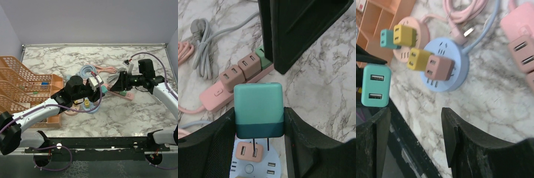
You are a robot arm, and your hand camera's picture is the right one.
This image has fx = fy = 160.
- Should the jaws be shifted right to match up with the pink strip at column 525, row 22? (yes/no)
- yes
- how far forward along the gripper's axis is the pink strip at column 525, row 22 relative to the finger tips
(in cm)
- It's 12.3 centimetres.
